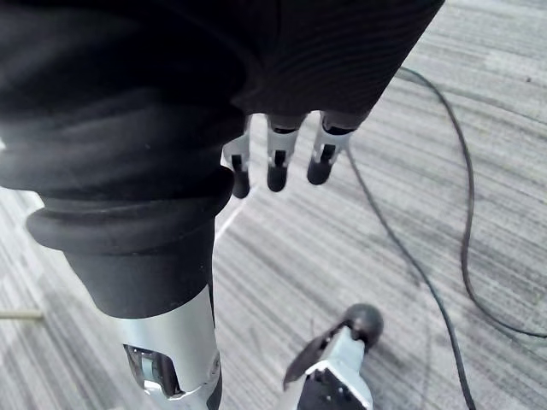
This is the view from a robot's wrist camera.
the spot at pixel (284, 319) observed depth (cm) ... 50.2
deeper of the spot at pixel (534, 161) and the spot at pixel (445, 32) ... spot at pixel (445, 32)
nearer of the spot at pixel (377, 330) and the spot at pixel (383, 83) ... spot at pixel (383, 83)
the spot at pixel (387, 164) depth estimate (cm) ... 52.7
the spot at pixel (534, 161)–the spot at pixel (377, 330) distance (cm) ... 40.6
the spot at pixel (179, 350) observed depth (cm) ... 7.1
the spot at pixel (179, 350) to the spot at pixel (383, 83) dist (cm) ... 10.0
